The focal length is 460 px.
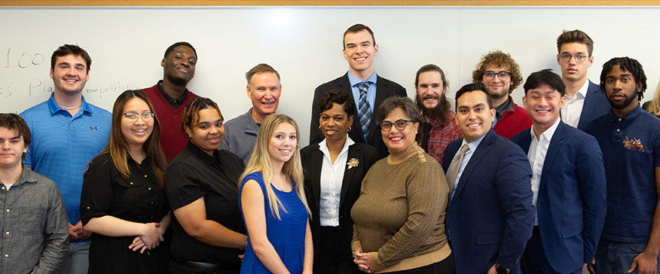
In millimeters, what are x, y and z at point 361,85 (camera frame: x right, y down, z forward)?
(223, -363, 3284)

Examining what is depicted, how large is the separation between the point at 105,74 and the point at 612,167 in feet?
11.3

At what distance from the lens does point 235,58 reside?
3.55m

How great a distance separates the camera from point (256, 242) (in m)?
2.05

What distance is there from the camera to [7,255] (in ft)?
7.71

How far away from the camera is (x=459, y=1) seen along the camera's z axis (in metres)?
3.58

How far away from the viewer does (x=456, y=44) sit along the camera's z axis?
3575 mm

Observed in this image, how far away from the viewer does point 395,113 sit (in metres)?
2.26

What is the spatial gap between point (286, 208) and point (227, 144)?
3.88ft

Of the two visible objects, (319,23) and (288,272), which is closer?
(288,272)

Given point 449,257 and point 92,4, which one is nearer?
point 449,257

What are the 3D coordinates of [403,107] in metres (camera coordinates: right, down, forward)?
(0.36, -0.14, 2.27)

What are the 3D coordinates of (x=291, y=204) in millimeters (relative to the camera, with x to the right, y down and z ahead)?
(-179, 320, 2176)

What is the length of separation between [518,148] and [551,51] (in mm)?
1707

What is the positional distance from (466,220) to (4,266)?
2342 millimetres

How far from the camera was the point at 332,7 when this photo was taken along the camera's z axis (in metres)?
3.58

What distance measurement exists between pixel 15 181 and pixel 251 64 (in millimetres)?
1728

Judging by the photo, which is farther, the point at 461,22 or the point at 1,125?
the point at 461,22

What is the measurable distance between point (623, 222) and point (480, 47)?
66.0 inches

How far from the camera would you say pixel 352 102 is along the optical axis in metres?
2.57

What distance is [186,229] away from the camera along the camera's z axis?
7.49ft
